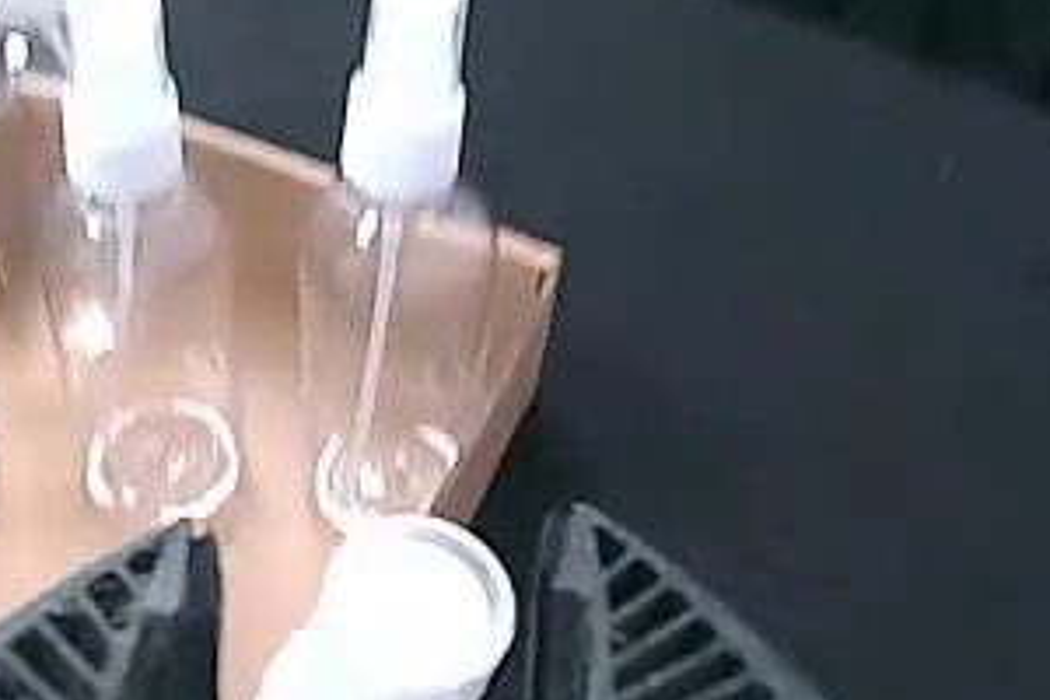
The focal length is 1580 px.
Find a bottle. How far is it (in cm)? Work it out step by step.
Location: (397, 250)
Endpoints: (306, 241), (495, 241)
Size in the image = 495 - 306 = 189 px
Actual size ≈ 4.0 cm
Depth = focal length * actual size / size in the image = 1580 * 4.0 / 189 = 33.4 cm
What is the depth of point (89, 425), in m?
0.34
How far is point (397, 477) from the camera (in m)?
0.35
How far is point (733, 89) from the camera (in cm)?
47.2
